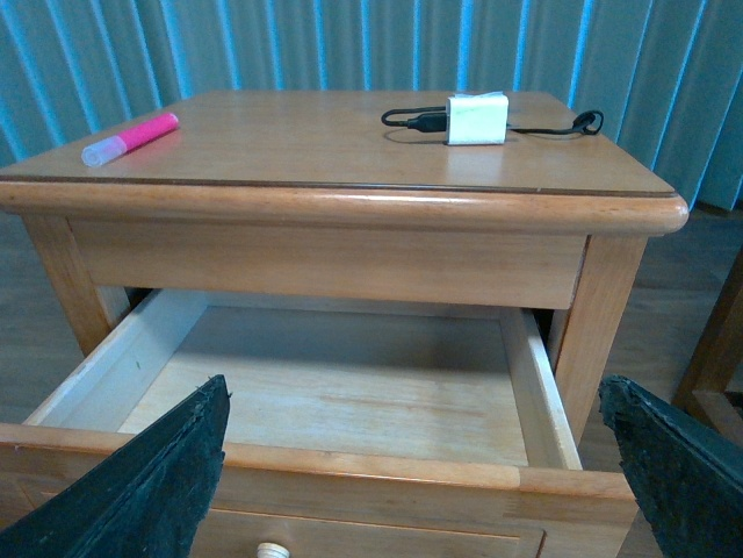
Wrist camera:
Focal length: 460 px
How far do I need to slide sideways to line up with the pulled-out drawer seen at column 528, row 373, in m?
Answer:
Best guess: 0.116 m to the right.
What's the forward offset of the pulled-out drawer seen at column 528, row 373 from the fingertips along the tool axis, in m?
Answer:
Approx. 0.207 m.
